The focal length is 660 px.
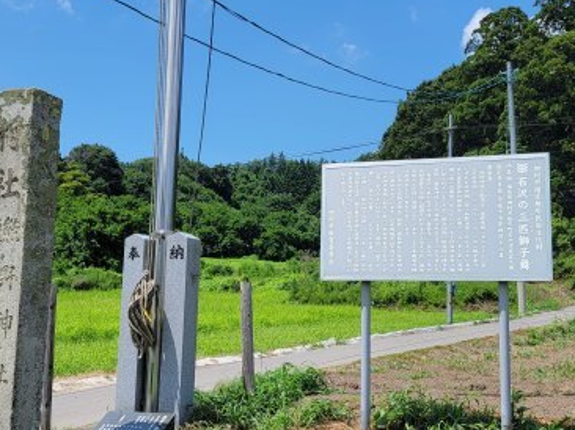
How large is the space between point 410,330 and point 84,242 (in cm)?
2326

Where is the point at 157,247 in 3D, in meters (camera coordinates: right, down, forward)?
(-1.22, 0.30, 6.31)

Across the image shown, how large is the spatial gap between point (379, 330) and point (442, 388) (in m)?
10.7

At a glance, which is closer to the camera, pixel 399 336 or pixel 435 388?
pixel 435 388

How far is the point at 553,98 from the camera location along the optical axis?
136 ft

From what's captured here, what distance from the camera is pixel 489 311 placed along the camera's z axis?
89.8ft

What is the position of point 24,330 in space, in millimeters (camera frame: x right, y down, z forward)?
(-1934, 847, 4982)

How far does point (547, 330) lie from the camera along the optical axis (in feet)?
53.5

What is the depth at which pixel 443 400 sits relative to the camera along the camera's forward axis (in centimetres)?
595

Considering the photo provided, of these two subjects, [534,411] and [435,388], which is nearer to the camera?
[534,411]

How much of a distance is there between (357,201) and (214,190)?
56221 mm

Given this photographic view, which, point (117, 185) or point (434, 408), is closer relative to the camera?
point (434, 408)

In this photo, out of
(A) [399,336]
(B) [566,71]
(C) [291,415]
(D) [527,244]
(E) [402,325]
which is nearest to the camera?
(D) [527,244]

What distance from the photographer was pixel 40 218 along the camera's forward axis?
5106 mm

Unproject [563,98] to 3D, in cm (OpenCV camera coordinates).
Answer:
(1763, -748, 4091)

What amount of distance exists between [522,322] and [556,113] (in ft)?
81.5

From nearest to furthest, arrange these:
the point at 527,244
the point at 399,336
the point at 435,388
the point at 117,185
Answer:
the point at 527,244, the point at 435,388, the point at 399,336, the point at 117,185

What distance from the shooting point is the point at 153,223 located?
21.2 feet

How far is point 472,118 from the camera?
45729 millimetres

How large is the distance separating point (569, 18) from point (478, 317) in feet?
104

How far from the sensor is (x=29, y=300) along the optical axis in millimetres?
5020

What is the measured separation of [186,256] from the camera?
626 centimetres

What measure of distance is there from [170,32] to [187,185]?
1866 inches
